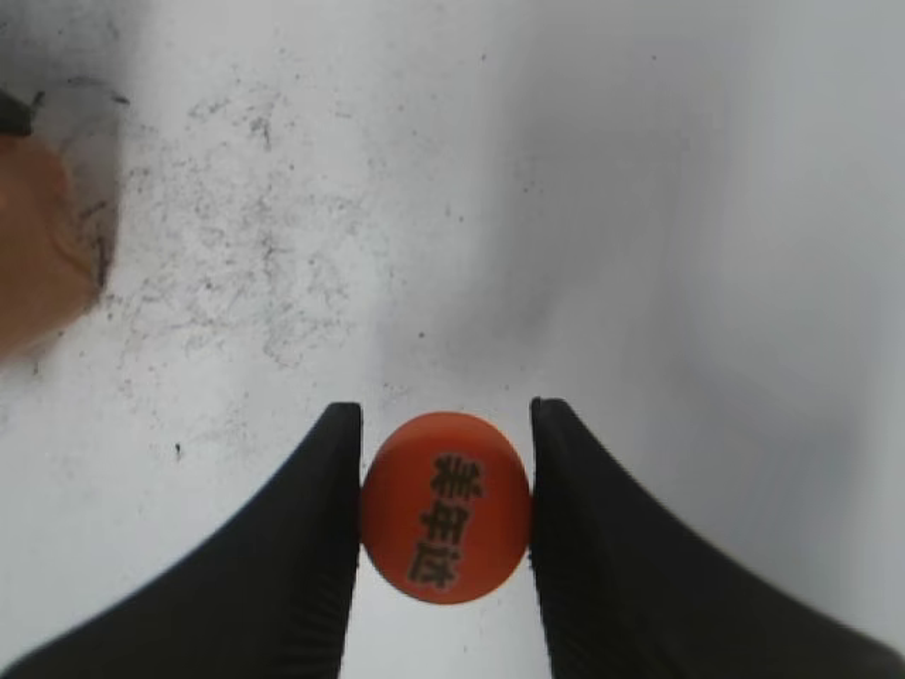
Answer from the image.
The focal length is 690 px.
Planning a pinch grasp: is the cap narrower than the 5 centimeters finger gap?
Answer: Yep
